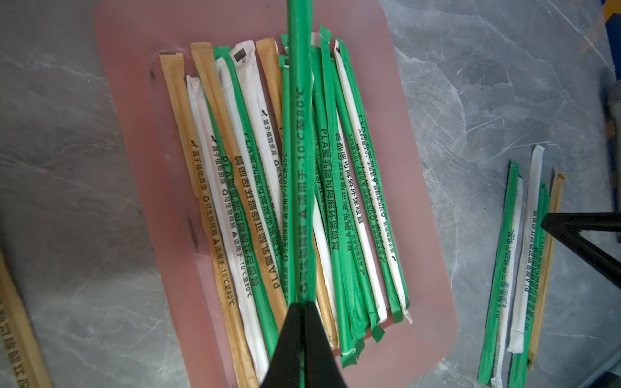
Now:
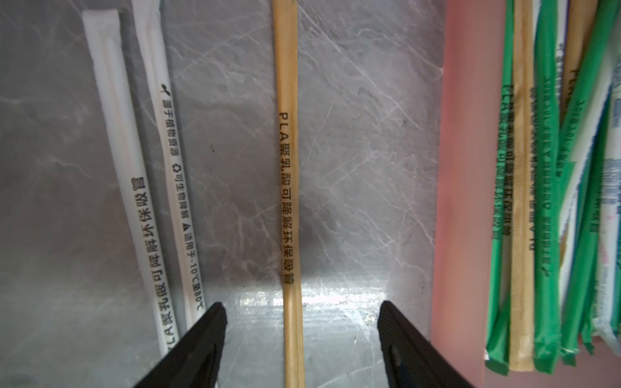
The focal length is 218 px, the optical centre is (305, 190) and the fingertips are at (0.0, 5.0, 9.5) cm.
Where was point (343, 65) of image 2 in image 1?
[53, 183]
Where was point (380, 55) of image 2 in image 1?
[94, 163]
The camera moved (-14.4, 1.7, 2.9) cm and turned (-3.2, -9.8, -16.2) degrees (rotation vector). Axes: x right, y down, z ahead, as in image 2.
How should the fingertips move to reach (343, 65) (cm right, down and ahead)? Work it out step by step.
In image 1: (53, 183)
Lens distortion: small
Corrected for the turn = (53, 183) rotated by (3.2, 9.8, 16.2) degrees = (135, 118)
Shift in x = 135 − 343 = -208 px
Pixels from centre = 135 − 305 = -170 px
Depth = (focal length × move right − pixels from centre × move ahead) / shift = (218 × (-14.4) − (-170) × 2.9) / (-208) = (-3139.2 − (-493)) / (-208) = -2646.2 / (-208) = 12.7 cm
Right of the camera ≈ 2.3 cm
Down from the camera ≈ -6.9 cm
From the fingertips = (right, down, depth) − fingertips = (2.3, -6.9, 12.7) − (0.0, 5.0, 9.5) = (2.3, -11.9, 3.2) cm
If I closed now, would that point be between the fingertips? no
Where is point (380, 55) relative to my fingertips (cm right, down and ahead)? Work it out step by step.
In image 1: (94, 163)
Lens distortion: small
Corrected for the turn = (94, 163) rotated by (3.2, 9.8, 16.2) degrees = (169, 108)
Shift in x = 169 − 380 = -211 px
Pixels from centre = 169 − 305 = -136 px
Depth = (focal length × move right − pixels from centre × move ahead) / shift = (218 × (-14.4) − (-136) × 2.9) / (-211) = (-3139.2 − (-394.4)) / (-211) = -2744.8 / (-211) = 13.0 cm
Right of the camera ≈ 4.5 cm
Down from the camera ≈ -7.6 cm
From the fingertips = (right, down, depth) − fingertips = (4.5, -7.6, 13.0) − (0.0, 5.0, 9.5) = (4.5, -12.6, 3.5) cm
If I closed now, would that point be between the fingertips? no
